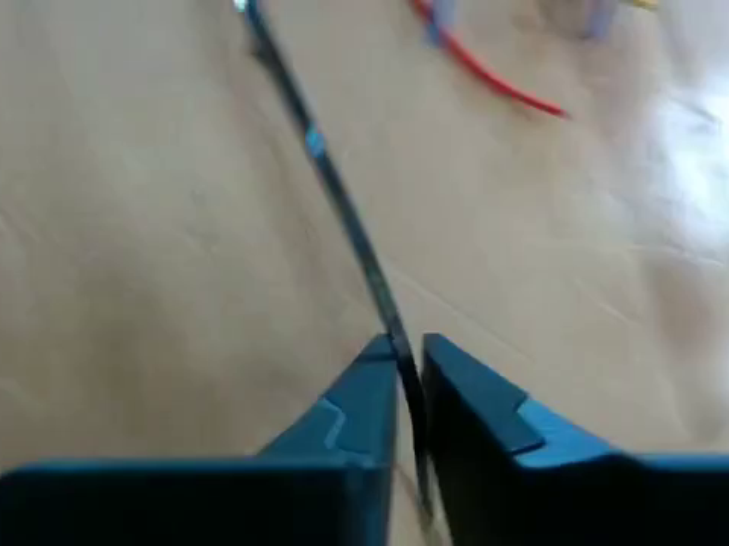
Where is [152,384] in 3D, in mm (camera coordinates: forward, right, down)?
(104, -45, 23)

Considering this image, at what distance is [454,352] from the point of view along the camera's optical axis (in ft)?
0.307

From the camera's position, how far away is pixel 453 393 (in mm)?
78

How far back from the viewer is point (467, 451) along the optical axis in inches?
2.84

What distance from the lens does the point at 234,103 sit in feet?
0.365

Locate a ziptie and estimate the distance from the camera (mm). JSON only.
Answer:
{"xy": [321, 167], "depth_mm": 118}

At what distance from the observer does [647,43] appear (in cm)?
15.8

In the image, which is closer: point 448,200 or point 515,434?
point 515,434

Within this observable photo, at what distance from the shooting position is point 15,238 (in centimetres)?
9.6

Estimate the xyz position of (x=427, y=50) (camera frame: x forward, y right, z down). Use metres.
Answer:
(0.129, 0.017, -0.058)

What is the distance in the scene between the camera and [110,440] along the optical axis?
101 millimetres

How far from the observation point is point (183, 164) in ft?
0.352

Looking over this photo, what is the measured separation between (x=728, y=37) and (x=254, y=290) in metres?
0.186

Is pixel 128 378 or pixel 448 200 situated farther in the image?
pixel 448 200

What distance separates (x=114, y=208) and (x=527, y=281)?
0.105 m

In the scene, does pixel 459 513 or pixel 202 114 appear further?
pixel 202 114

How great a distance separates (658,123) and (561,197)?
49 mm

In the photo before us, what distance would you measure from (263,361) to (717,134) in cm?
16.9
